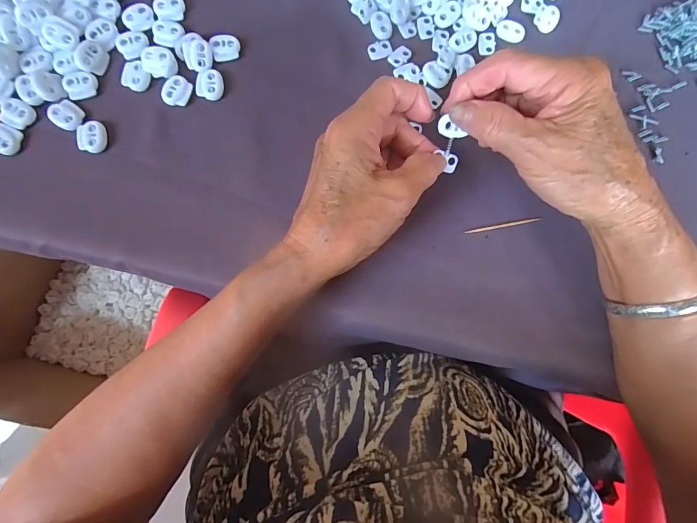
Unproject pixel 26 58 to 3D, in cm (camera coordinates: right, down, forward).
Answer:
(-22.9, -14.4, 26.8)

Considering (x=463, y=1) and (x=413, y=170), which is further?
(x=463, y=1)

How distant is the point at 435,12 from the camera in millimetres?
297

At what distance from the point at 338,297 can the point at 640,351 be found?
20.2 centimetres

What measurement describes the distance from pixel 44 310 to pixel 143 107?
0.635 metres

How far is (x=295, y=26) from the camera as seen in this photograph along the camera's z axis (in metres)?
0.287

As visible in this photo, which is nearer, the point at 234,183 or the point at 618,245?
the point at 618,245

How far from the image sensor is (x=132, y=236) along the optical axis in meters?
0.263

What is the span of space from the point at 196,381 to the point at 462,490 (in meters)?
0.162

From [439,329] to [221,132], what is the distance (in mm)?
216

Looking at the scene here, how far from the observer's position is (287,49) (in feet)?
0.936

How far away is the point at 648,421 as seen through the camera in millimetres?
256

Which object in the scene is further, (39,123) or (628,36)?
(628,36)

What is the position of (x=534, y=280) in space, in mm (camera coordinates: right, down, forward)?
(142, 14, 286)

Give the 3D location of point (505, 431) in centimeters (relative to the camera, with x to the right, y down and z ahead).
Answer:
(11.0, 11.9, 26.4)

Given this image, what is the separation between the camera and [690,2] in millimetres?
315

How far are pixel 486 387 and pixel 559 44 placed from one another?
28.4 cm

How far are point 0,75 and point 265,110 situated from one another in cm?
18.2

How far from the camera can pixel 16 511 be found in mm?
199

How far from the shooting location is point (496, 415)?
273mm

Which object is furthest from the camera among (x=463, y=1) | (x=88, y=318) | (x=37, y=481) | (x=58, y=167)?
(x=88, y=318)

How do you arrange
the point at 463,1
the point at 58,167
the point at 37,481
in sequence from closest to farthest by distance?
the point at 37,481
the point at 58,167
the point at 463,1

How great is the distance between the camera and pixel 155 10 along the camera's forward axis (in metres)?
0.278
